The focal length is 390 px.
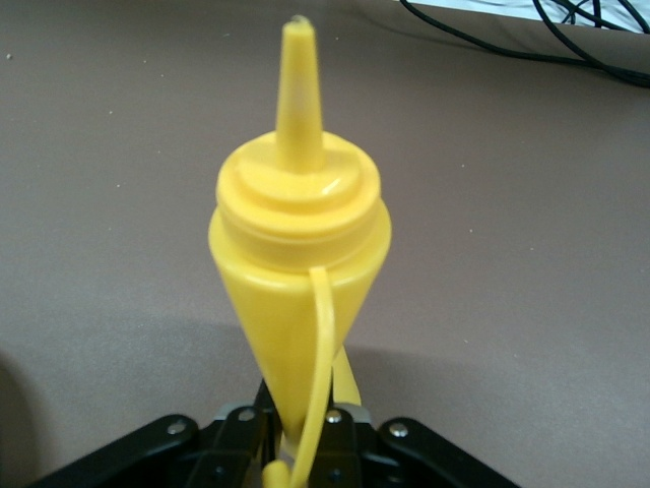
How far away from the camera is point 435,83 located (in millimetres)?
317

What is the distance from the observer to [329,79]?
316mm

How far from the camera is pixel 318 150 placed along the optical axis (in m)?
0.094

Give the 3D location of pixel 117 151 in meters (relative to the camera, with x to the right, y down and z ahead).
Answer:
(-0.149, -0.066, 0.276)

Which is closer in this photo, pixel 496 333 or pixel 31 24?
pixel 496 333

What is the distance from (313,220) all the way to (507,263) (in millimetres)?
192

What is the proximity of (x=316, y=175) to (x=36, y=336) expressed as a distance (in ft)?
0.691

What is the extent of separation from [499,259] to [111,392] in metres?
0.234

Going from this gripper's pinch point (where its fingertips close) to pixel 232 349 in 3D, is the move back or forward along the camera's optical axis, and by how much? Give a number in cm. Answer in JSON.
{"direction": "forward", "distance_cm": 5.2}

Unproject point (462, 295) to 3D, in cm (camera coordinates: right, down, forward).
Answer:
(8.0, 3.0, 23.4)

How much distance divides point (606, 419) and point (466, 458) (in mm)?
158

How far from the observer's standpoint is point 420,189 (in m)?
0.268

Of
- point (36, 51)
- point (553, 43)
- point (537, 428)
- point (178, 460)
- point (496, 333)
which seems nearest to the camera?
point (178, 460)

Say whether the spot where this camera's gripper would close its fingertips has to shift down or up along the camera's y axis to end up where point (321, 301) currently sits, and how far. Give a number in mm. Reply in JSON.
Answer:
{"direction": "up", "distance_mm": 46}

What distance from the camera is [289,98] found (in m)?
0.087

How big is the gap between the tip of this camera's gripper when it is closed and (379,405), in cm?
6.0

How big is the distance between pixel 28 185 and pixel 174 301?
0.451 ft

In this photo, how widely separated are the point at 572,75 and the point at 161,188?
0.339 meters

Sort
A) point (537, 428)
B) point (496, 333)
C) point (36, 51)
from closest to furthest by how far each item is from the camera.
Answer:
point (537, 428) → point (496, 333) → point (36, 51)

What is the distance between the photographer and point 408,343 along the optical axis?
0.721ft

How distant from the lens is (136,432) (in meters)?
0.109

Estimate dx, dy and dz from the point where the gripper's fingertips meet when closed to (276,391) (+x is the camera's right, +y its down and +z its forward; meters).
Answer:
(-0.005, -0.015, -0.045)

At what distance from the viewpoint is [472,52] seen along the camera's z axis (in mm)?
336

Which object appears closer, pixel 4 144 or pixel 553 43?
pixel 4 144

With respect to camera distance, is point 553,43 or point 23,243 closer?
point 23,243

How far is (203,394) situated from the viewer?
0.204m

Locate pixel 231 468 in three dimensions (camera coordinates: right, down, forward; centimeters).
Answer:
(-2.2, 5.0, 8.9)
